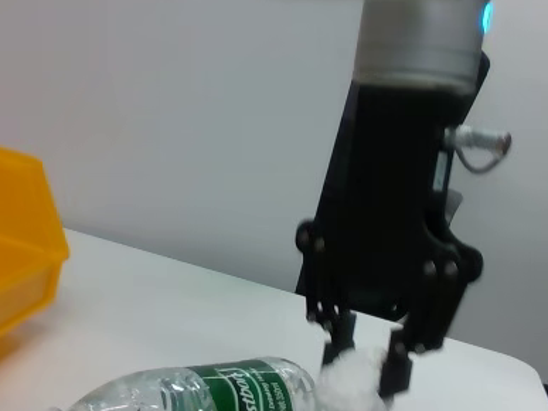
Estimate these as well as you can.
The depth of the point at (528, 88) is 254.5 centimetres.
Subtracting the depth of the point at (109, 311) from that of the point at (543, 376) gives 207.3 centimetres.
Given the point at (538, 216) and the point at (17, 345), the farther one from the lens is the point at (538, 216).
The real-world distance between the point at (528, 88) and the point at (17, 345) is approximately 220.9 centimetres.
For the point at (10, 277) versus the point at (232, 92), closer to the camera is the point at (10, 277).
The real-world distance between the point at (543, 376) and the point at (109, 311) is approximately 232.7 centimetres.
